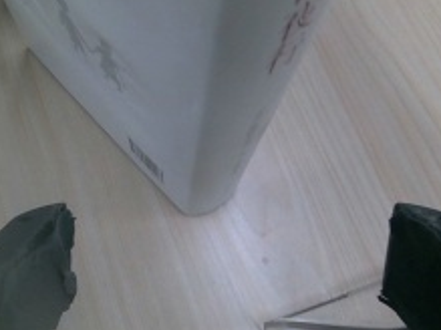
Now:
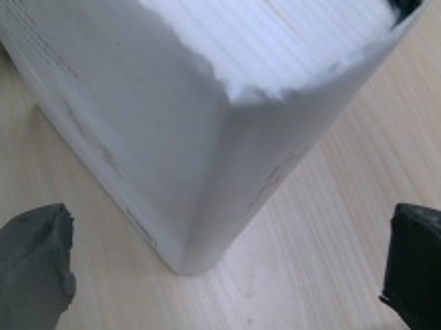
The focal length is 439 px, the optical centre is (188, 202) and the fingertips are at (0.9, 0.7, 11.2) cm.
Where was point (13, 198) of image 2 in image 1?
[12, 158]
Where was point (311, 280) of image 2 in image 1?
[328, 216]
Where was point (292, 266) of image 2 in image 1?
[308, 202]
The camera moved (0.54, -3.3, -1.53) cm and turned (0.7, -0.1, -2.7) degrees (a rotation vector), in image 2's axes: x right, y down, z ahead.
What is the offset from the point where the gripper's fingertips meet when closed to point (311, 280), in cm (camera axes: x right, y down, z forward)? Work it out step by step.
Same point in image 1: (328, 216)
Lens distortion: small
Corrected for the turn = (328, 216) rotated by (-0.7, 0.1, 2.7) degrees = (328, 228)
Disparity in y = 228 - 280 = -52 px
Pixels from centre = 228 - 202 = 26 px
Depth = (focal length · move down - pixels from centre · move ahead) / disparity = (439 · (-3.3) - 26 · (-1.53)) / (-52) = (-1448.7 - (-39.78)) / (-52) = -1408.92 / (-52) = 27.1 cm
Right of the camera = (x - centre x) · depth / focal length = (311 - 188) · 27.1 / 439 = 7.6 cm
Down from the camera = (y - centre y) · depth / focal length = (280 - 202) · 27.1 / 439 = 4.8 cm
From the fingertips = (right, down, depth) - fingertips = (7.6, 4.8, 27.1) - (0.9, 0.7, 11.2) = (6.7, 4.1, 15.9) cm
Would the fingertips close on that exact spot? no
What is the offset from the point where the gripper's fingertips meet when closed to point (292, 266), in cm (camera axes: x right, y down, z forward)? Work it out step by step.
Same point in image 1: (308, 202)
Lens distortion: small
Corrected for the turn = (308, 202) rotated by (-0.7, 0.1, 2.7) degrees = (309, 213)
Disparity in y = 213 - 266 = -53 px
Pixels from centre = 213 - 202 = 11 px
Depth = (focal length · move down - pixels from centre · move ahead) / disparity = (439 · (-3.3) - 11 · (-1.53)) / (-53) = (-1448.7 - (-16.83)) / (-53) = -1431.87 / (-53) = 27.0 cm
Right of the camera = (x - centre x) · depth / focal length = (292 - 188) · 27.0 / 439 = 6.4 cm
Down from the camera = (y - centre y) · depth / focal length = (266 - 202) · 27.0 / 439 = 3.9 cm
From the fingertips = (right, down, depth) - fingertips = (6.4, 3.9, 27.0) - (0.9, 0.7, 11.2) = (5.5, 3.2, 15.8) cm
Would the fingertips close on that exact spot? no
